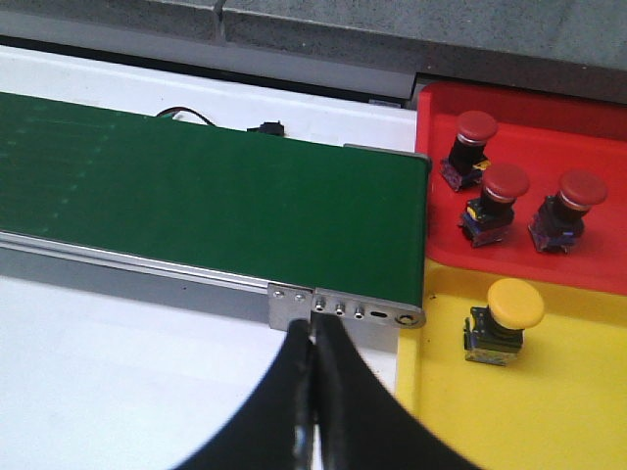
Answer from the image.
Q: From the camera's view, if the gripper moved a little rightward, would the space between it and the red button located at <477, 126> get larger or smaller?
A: smaller
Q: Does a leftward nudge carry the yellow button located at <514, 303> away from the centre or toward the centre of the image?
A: toward the centre
